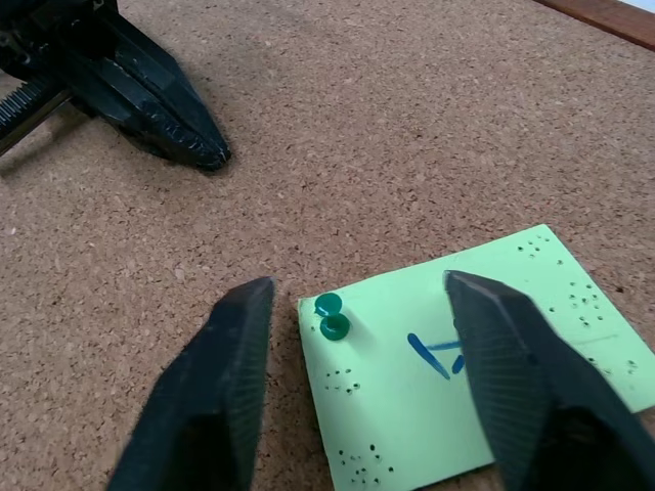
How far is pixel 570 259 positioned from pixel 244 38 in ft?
0.570

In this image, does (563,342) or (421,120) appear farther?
(421,120)

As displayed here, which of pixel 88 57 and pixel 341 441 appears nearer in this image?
pixel 341 441

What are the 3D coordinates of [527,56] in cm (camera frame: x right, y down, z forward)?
(8.2, -7.6, 16.1)

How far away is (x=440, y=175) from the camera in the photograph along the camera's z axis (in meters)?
0.133

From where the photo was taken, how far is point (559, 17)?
172mm

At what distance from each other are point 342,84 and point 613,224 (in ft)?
0.359

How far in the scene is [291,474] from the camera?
9.1 centimetres

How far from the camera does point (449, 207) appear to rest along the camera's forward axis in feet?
0.413

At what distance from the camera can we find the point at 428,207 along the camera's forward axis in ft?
0.416

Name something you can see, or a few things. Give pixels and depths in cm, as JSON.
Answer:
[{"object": "green pushpin", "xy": [330, 318], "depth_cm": 10.5}]

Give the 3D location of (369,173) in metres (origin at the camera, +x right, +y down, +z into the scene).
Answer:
(0.016, -0.024, 0.137)

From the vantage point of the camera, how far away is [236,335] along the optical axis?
0.081 metres

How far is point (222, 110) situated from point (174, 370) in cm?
12.5

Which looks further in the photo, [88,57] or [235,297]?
[88,57]

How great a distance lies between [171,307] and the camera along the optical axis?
0.391 feet

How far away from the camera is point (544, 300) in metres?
0.106

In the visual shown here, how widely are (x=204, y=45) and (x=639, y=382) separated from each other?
214 millimetres
